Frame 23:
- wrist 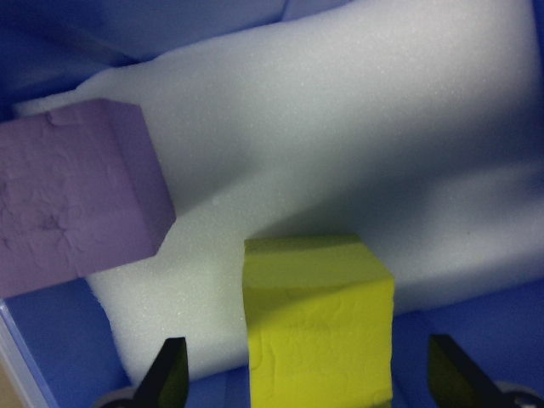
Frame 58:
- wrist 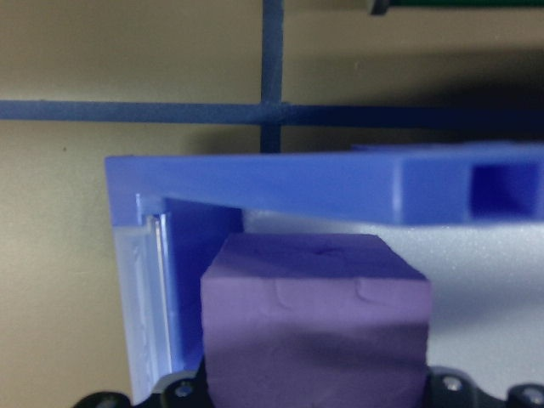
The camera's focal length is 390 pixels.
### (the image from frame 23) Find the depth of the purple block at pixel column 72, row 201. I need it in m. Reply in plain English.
Somewhere near 0.135 metres.

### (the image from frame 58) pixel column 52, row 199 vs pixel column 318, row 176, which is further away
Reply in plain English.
Pixel column 52, row 199 sits farther back.

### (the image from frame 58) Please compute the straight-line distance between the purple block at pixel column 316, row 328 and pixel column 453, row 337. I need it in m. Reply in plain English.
I get 0.115 metres.

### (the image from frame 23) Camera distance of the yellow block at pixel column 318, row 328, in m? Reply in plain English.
Its depth is about 0.148 metres.

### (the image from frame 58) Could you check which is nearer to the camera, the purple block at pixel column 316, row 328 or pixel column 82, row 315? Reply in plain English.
It's the purple block at pixel column 316, row 328.

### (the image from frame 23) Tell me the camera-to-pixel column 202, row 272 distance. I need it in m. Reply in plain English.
Close to 0.211 metres.

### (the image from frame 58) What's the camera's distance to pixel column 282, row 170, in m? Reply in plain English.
Its depth is about 0.077 metres.

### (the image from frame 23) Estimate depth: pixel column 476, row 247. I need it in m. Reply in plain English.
It's 0.213 metres away.

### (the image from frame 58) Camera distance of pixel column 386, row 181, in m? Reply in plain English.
Estimated at 0.061 metres.

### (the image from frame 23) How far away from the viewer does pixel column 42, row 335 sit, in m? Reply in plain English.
About 0.175 metres.

